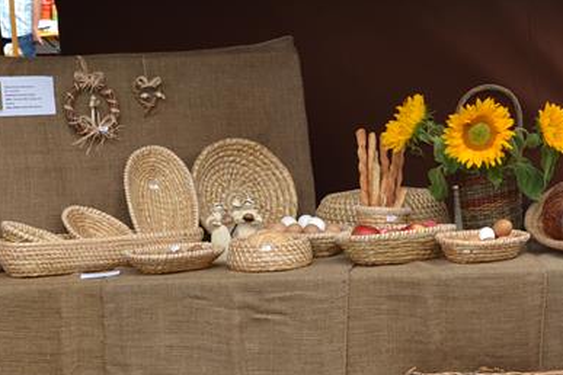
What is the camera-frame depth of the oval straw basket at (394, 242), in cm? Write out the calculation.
Edges: (342, 249), (437, 242)
Real span across the view: about 23.9 cm
Span in pixels = sqrt((437 - 342)^2 + (249 - 242)^2) = 95 px
Focal length: about 1420 px
Depth = focal length * real span / span in pixels = 1420 * 23.9 / 95 = 357.2 cm
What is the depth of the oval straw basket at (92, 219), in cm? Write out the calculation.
Edges: (62, 225), (129, 226)
Real span across the view: about 17.8 cm
Span in pixels = sqrt((129 - 62)^2 + (226 - 225)^2) = 67 px
Depth = focal length * real span / span in pixels = 1420 * 17.8 / 67 = 377.3 cm
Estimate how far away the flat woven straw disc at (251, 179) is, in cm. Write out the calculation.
Edges: (193, 179), (294, 180)
Real span across the view: about 28.9 cm
Span in pixels = sqrt((294 - 193)^2 + (180 - 179)^2) = 101 px
Depth = focal length * real span / span in pixels = 1420 * 28.9 / 101 = 406.3 cm
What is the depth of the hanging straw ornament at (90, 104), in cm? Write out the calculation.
Edges: (77, 60), (116, 138)
Real span across the view: about 23.8 cm
Span in pixels = sqrt((116 - 77)^2 + (138 - 60)^2) = 87 px
Depth = focal length * real span / span in pixels = 1420 * 23.8 / 87 = 388.5 cm
